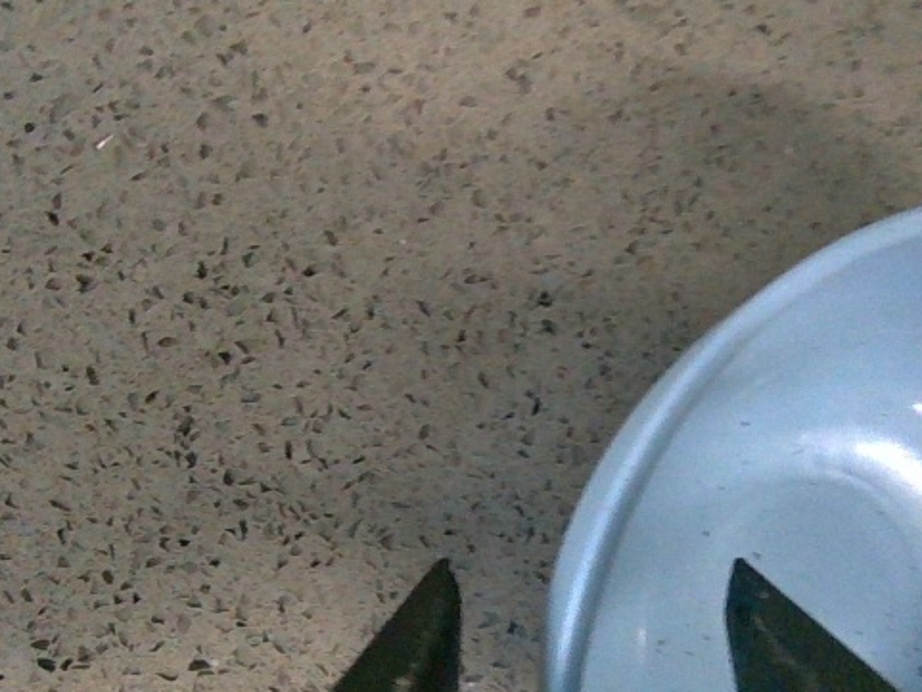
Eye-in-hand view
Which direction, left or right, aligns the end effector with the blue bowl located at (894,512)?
Right.

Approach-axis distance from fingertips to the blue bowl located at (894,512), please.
1.6 in.

